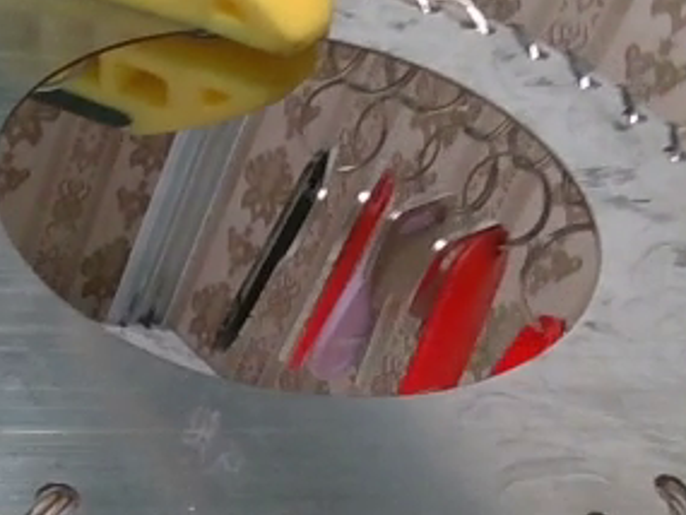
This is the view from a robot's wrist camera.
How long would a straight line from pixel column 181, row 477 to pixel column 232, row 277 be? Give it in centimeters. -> Approximately 79.4 centimeters.
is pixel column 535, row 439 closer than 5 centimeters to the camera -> No
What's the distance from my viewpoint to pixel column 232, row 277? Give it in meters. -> Approximately 0.883 meters.
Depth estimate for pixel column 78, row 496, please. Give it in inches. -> The depth is 3.5 inches.
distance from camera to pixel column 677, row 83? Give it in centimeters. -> 63.2 centimeters.
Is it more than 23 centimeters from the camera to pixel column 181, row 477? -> No
